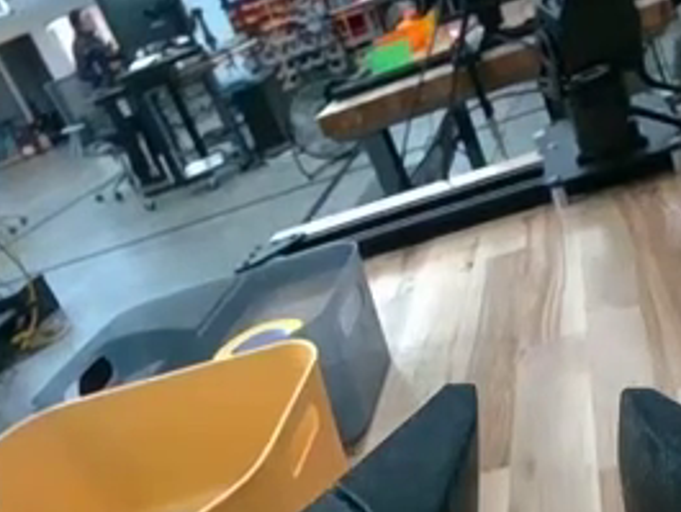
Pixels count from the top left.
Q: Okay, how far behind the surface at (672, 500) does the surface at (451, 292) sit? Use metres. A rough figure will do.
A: 0.57 metres
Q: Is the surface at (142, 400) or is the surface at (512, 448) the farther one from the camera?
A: the surface at (142, 400)
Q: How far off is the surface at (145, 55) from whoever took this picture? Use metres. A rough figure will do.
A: 5.22 metres
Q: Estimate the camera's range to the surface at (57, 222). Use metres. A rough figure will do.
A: 5.24 metres
